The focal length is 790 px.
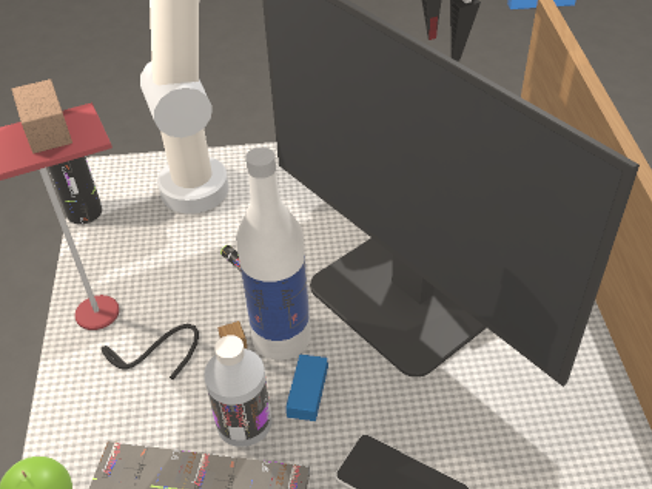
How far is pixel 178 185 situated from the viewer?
1196mm

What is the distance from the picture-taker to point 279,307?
93.5 cm

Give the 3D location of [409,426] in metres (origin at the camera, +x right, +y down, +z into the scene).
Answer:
(0.099, 0.216, 0.934)

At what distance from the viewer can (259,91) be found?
2.682m

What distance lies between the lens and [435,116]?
817 mm

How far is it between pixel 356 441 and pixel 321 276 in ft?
0.852

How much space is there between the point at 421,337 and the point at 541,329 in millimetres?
199

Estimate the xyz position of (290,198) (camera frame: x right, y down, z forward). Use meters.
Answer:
(-0.054, -0.071, 1.221)

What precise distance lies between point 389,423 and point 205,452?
0.711 ft

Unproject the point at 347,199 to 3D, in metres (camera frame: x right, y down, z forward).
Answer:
(0.029, -0.059, 1.045)

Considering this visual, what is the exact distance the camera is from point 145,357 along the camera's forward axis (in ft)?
3.331

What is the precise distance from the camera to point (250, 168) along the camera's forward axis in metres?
0.818

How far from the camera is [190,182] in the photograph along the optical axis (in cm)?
118.4

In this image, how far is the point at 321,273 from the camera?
1.096 m

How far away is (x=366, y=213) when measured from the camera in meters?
1.025
